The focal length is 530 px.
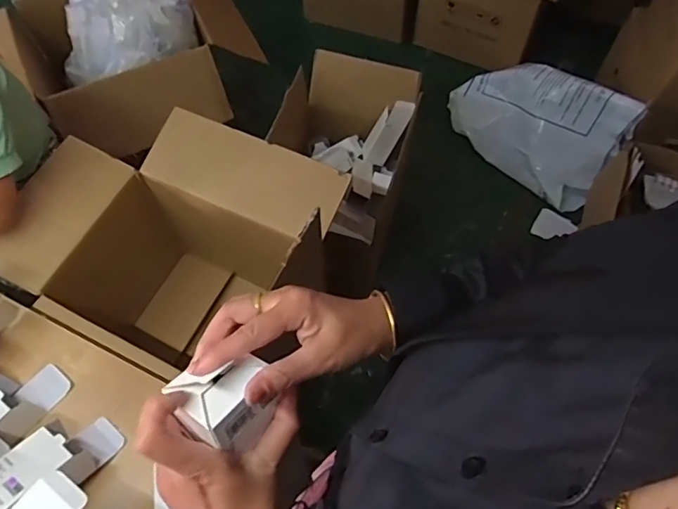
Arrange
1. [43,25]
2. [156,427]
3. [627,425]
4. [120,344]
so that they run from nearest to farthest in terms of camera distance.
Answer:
[627,425] → [156,427] → [120,344] → [43,25]

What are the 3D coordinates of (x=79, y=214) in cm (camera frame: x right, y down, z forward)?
(-52.3, -8.1, 106.7)

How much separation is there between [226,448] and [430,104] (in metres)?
1.76

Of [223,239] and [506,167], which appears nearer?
[223,239]

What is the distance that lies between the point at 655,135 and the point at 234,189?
123.8 cm

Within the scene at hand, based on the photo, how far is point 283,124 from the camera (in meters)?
1.76

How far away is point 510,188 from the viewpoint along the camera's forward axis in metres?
1.88

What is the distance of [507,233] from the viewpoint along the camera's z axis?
178.7cm

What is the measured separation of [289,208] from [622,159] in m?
1.14

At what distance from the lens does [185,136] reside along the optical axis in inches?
40.82

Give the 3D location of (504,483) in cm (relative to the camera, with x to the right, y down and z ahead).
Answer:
(7.6, 10.5, 24.4)

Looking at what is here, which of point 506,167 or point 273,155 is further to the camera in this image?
point 506,167

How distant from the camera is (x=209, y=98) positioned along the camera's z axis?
5.033 ft

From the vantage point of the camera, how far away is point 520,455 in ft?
0.81

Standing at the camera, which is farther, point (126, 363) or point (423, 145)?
point (423, 145)

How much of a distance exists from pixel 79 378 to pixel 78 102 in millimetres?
904

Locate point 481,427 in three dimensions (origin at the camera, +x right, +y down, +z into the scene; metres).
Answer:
(0.074, 0.090, 0.277)

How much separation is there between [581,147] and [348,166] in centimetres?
77.5

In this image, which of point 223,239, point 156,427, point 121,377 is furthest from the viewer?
point 223,239

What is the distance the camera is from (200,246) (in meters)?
1.29

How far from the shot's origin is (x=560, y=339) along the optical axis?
0.27 m

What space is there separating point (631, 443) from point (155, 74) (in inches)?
59.24

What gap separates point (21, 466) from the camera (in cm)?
69.0
